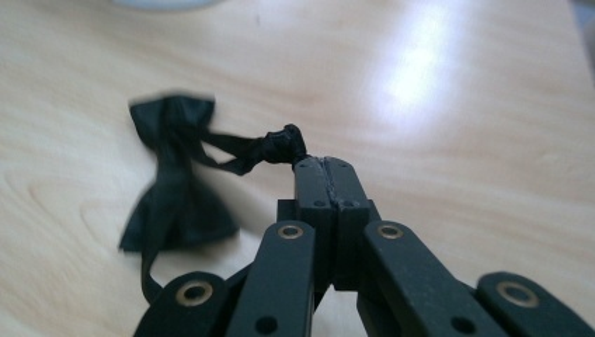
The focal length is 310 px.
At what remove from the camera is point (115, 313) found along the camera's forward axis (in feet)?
0.40

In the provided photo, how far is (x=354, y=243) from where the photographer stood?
0.08 meters

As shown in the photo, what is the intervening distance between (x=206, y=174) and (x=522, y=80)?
25.7cm

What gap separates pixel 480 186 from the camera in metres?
0.18

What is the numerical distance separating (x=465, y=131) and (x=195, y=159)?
6.81 inches

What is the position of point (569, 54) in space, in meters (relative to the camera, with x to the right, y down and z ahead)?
(0.249, -0.105, 0.278)

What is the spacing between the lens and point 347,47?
0.24 m

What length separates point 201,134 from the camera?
0.17 meters

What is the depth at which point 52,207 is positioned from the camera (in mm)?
143

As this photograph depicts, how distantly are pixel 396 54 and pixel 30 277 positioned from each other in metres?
0.26

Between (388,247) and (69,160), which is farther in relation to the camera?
(69,160)

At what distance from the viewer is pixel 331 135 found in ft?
0.61

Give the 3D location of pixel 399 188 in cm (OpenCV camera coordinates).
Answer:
(5.7, 1.2, 17.1)

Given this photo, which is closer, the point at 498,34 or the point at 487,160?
the point at 487,160

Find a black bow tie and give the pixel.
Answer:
(174, 190)

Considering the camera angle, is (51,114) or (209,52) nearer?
(51,114)

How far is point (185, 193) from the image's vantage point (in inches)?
5.61

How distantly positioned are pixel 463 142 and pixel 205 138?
6.36 inches
